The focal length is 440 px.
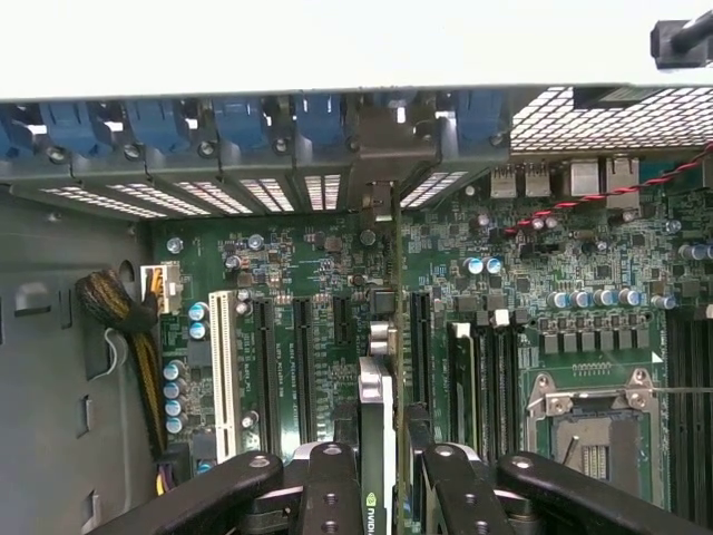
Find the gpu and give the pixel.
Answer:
(379, 400)

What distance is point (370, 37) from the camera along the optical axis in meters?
0.082

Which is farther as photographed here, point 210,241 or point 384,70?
point 210,241

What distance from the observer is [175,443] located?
0.752 feet

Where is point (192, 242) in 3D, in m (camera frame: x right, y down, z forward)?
(-0.086, -0.016, 0.230)

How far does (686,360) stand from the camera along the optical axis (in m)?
0.243

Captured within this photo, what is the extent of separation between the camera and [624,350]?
244 mm

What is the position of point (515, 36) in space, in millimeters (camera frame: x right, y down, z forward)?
(31, -46, 84)

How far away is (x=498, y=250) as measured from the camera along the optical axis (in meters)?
0.239

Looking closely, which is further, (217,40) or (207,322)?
(207,322)

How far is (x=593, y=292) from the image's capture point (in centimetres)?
24.2

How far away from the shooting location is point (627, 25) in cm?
8.6

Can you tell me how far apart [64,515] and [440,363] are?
0.577 feet

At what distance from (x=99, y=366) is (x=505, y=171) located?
20.8 centimetres

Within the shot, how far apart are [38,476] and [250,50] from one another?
15.2 centimetres

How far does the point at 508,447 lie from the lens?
0.780ft

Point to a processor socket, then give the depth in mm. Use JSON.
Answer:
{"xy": [589, 428], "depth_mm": 240}

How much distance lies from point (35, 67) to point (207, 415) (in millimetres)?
191
